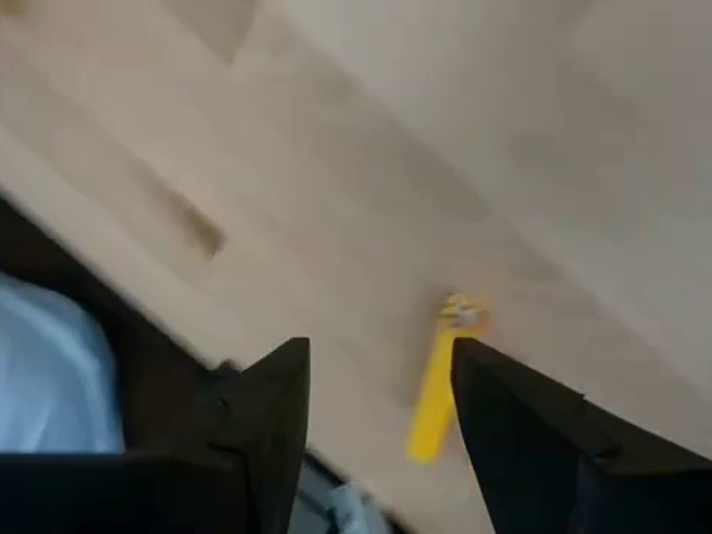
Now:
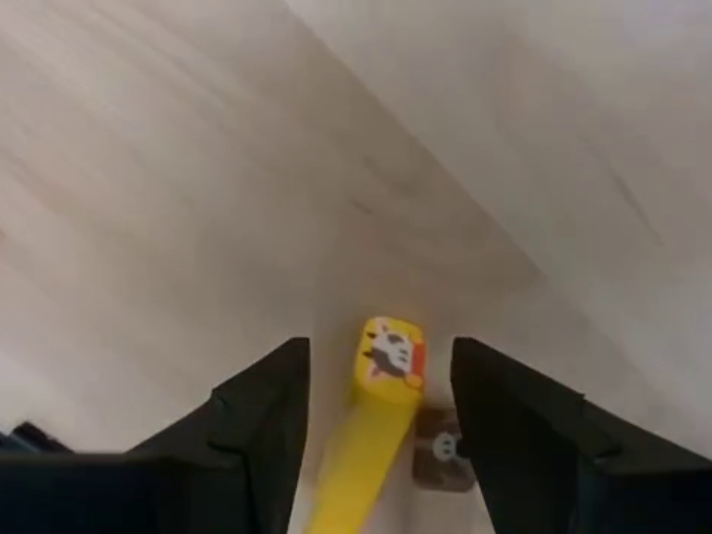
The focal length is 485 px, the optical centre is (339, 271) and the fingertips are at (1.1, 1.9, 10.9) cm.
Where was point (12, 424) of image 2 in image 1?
[220, 360]
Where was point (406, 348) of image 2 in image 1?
[474, 312]
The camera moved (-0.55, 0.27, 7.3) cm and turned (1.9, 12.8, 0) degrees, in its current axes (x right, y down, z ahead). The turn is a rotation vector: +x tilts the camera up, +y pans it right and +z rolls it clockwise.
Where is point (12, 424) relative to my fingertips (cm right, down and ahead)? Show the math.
Same point in image 1: (220, 360)
Lens distortion: small
Without the rotation = (220, 360) rotated by (-1.9, -12.8, 0) degrees = (95, 385)
Parallax in x = 95 − 12 = 83 px
Pixels from centre = 95 − 339 = -244 px
Depth = (focal length × move right − pixels from centre × move ahead) ÷ parallax = (485 × (-0.55) − (-244) × 7.3) ÷ 83 = (-266.75 − (-1781.2)) ÷ 83 = 1514.45 ÷ 83 = 18.2 cm
Right of the camera = (x − centre x) × depth ÷ focal length = (12 − 339) × 18.2 ÷ 485 = -12.3 cm
Down from the camera = (y − centre y) × depth ÷ focal length = (424 − 271) × 18.2 ÷ 485 = 5.7 cm
From the fingertips = (right, down, depth) − fingertips = (-12.3, 5.7, 18.2) − (1.1, 1.9, 10.9) = (-13.4, 3.8, 7.3) cm
Would the fingertips close on that exact spot? no
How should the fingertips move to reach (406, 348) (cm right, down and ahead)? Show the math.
Same point in image 1: (474, 312)
Lens distortion: small
Without the rotation = (474, 312) rotated by (-1.9, -12.8, 0) degrees = (363, 327)
Parallax in x = 363 − 406 = -43 px
Pixels from centre = 363 − 339 = 24 px
Depth = (focal length × move right − pixels from centre × move ahead) ÷ parallax = (485 × (-0.55) − 24 × 7.3) ÷ (-43) = (-266.75 − 175.2) ÷ (-43) = -441.95 ÷ (-43) = 10.3 cm
Right of the camera = (x − centre x) × depth ÷ focal length = (406 − 339) × 10.3 ÷ 485 = 1.4 cm
Down from the camera = (y − centre y) × depth ÷ focal length = (348 − 271) × 10.3 ÷ 485 = 1.6 cm
From the fingertips = (right, down, depth) − fingertips = (1.4, 1.6, 10.3) − (1.1, 1.9, 10.9) = (0.3, -0.3, -0.6) cm
Would the fingertips close on that exact spot? yes
